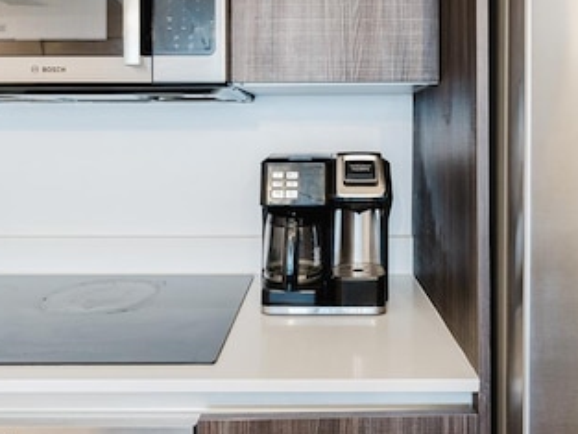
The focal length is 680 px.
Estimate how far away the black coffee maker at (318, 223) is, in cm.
131.6
